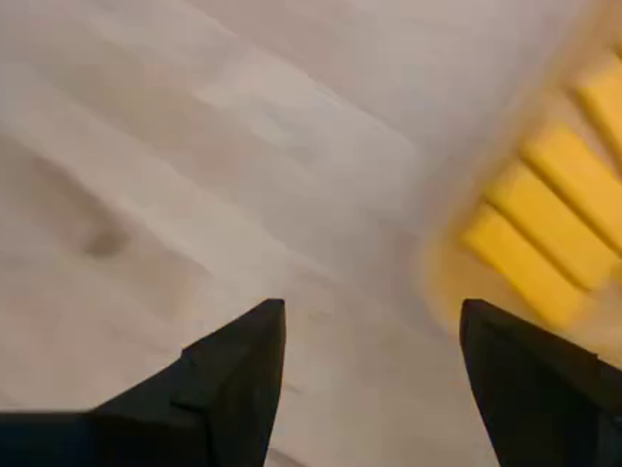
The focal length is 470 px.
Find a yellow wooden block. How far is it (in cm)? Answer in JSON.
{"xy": [584, 181], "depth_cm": 24.6}
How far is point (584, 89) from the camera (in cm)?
23.9
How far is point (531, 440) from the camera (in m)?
0.076
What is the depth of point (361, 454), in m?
0.302
